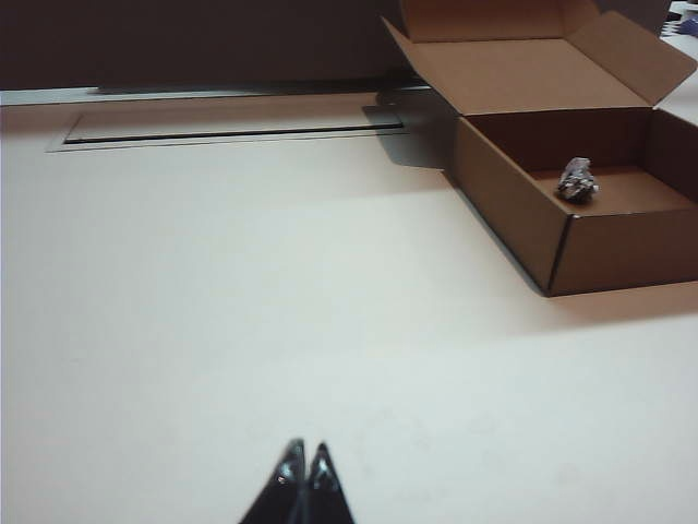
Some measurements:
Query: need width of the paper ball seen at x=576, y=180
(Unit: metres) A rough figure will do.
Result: About 0.03 metres across.
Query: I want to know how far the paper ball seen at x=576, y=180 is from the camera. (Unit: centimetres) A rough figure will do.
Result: Maybe 44 centimetres.
